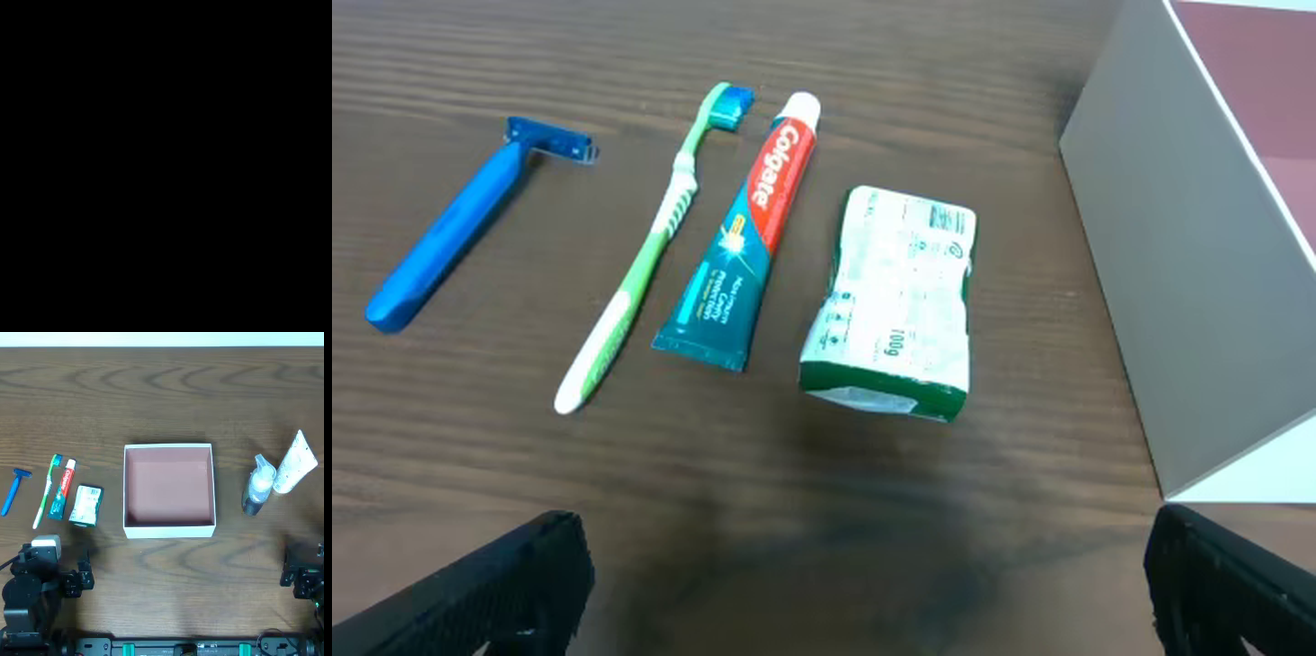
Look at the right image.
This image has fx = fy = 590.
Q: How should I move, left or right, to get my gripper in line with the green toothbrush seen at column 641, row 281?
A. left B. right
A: A
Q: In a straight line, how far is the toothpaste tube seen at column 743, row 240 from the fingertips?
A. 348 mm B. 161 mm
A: B
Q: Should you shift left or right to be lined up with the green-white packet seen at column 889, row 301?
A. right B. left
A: A
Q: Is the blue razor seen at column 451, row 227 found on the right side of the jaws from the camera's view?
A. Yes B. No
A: B
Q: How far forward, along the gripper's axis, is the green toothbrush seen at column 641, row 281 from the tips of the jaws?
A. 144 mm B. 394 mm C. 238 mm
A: A
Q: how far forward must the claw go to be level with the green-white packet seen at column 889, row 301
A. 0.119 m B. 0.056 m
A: A
